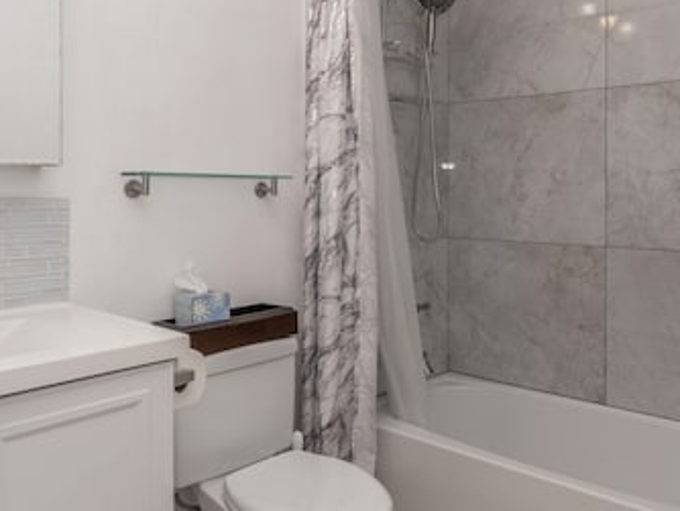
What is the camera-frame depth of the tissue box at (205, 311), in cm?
178.7
